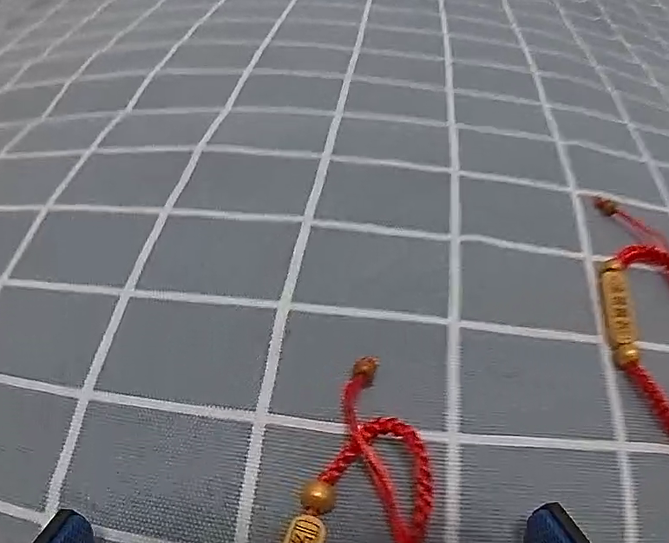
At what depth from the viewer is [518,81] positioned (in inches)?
10.53

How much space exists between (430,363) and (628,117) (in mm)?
209

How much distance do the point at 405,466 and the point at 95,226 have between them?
0.438ft

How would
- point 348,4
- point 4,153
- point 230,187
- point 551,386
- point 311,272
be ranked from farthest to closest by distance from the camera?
point 348,4 → point 4,153 → point 230,187 → point 311,272 → point 551,386

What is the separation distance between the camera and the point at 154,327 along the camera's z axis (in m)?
0.150

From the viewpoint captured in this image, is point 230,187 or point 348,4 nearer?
point 230,187

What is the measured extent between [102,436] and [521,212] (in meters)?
0.159

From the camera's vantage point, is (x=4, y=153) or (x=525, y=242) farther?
(x=4, y=153)

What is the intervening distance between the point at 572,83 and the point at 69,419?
295mm

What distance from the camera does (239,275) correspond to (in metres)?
0.164

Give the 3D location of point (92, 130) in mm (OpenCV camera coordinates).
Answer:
(-109, -69, 223)

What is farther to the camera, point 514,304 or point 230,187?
point 230,187

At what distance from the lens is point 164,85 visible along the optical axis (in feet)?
0.821

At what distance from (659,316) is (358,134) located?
0.447 ft

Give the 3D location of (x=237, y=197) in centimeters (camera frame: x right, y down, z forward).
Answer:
(-3.4, -2.7, 18.9)

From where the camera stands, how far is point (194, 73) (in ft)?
0.848

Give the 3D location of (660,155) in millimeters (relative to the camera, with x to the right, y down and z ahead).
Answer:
(165, -66, 232)

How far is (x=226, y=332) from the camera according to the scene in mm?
150

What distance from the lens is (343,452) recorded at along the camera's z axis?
12.5 cm

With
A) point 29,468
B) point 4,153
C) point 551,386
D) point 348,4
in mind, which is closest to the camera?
point 29,468

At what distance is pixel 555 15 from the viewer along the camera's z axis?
0.360 meters

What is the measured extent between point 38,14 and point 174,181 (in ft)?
1.003

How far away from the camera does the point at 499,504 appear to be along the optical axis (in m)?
0.118
